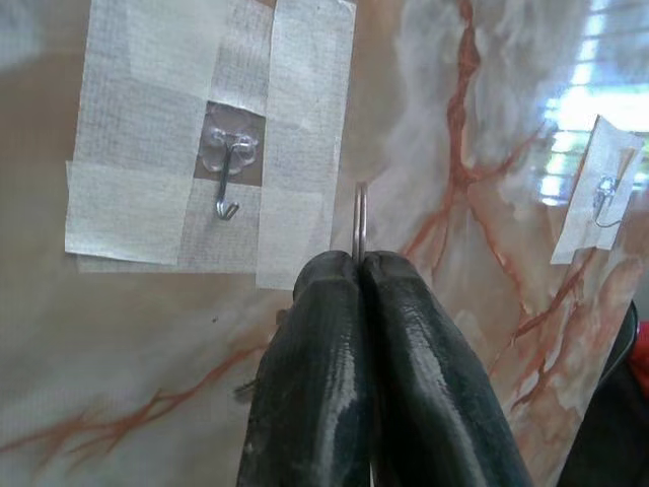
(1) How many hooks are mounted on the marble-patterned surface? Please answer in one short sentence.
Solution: There are two hooks mounted on the surface.
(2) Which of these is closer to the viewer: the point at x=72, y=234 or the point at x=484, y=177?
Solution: the point at x=72, y=234
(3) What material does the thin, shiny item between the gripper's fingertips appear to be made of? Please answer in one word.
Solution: Metal
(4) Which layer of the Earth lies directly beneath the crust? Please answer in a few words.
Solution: The mantle
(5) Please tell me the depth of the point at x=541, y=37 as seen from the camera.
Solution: 19.8 cm
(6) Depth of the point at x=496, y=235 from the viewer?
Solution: 23.1 cm
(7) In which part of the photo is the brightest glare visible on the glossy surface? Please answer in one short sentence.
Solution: The brightest glare is in the upper right part of the photo.
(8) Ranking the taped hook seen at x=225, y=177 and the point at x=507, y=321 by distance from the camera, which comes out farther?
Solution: the point at x=507, y=321
